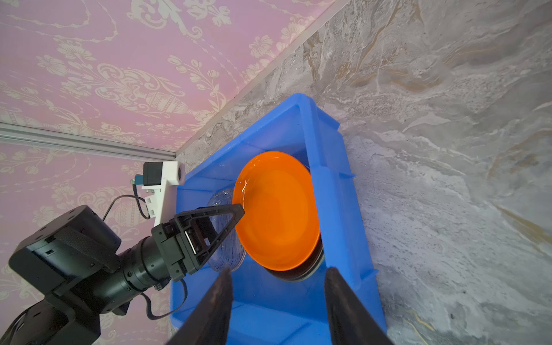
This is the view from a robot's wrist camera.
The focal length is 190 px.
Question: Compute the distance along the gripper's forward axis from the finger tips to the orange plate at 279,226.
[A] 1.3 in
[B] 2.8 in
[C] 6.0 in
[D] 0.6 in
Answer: C

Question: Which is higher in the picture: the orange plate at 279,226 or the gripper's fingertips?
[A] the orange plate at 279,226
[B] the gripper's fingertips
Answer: A

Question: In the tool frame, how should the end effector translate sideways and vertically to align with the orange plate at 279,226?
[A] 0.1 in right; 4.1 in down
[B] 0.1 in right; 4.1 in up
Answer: A

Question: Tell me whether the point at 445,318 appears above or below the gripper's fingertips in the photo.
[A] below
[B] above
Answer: A

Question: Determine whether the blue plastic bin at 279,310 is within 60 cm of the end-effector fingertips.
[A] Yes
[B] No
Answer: A

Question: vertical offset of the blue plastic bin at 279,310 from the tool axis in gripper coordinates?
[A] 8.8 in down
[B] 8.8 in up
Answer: A

